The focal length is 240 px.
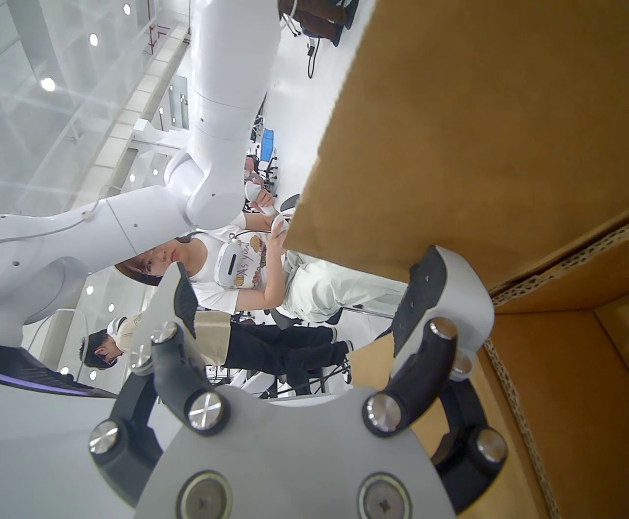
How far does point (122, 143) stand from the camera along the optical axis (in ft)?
15.352

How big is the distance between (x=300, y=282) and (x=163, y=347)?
673 millimetres

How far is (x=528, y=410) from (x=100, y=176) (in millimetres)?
6190

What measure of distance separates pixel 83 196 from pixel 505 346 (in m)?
6.087

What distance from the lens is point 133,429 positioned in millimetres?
64

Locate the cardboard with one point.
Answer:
(468, 123)

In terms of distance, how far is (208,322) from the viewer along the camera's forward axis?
1.391 m

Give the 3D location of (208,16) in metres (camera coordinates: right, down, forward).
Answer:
(-0.076, -0.186, 0.172)

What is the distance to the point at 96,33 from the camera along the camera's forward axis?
3.866 meters

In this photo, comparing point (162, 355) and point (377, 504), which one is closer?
point (377, 504)

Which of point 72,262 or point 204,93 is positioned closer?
point 204,93

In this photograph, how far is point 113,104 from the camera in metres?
4.618

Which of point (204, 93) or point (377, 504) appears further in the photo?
point (204, 93)

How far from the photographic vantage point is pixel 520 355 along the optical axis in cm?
12.1

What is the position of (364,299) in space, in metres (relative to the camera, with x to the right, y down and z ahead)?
(0.151, 0.125, 0.600)

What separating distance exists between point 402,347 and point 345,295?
0.539 metres

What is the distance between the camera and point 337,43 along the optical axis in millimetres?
2076

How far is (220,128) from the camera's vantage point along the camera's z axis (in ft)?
0.812
